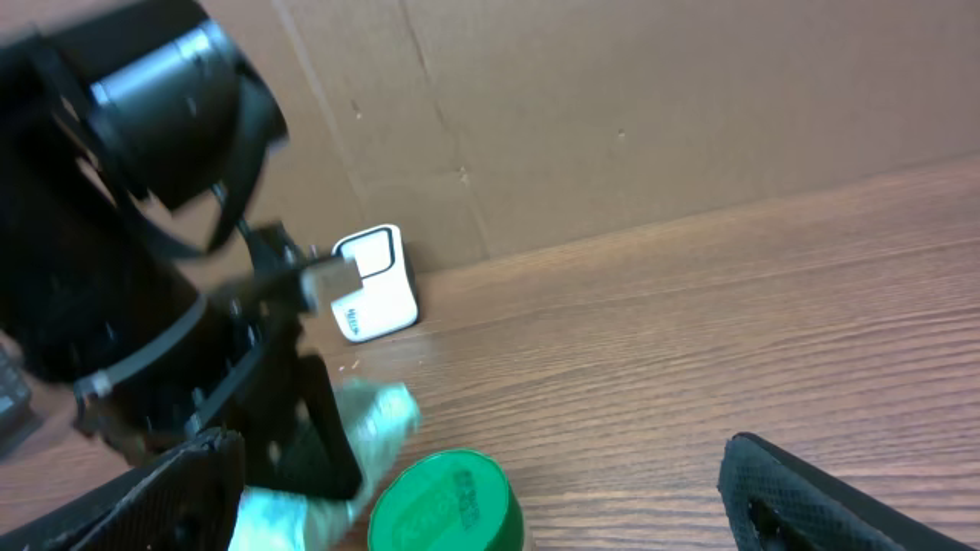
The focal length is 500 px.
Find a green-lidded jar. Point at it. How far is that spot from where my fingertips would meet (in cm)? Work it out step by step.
Where the fingertips would meet: at (484, 456), depth ≈ 9.5 cm
Green-lidded jar: at (447, 510), depth ≈ 21.8 cm
Ahead = object depth − fingertip depth = 21.8 − 9.5 = 12.3 cm
Right of the fingertips ≈ -1.6 cm
Down from the fingertips ≈ 7.0 cm
Distance = √(ahead² + right² + down²) = √(12.3² + (-1.6)² + 7.0²) = 14.2 cm
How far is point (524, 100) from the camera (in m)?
0.560
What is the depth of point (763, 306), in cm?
40.5
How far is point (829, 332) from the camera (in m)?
0.356
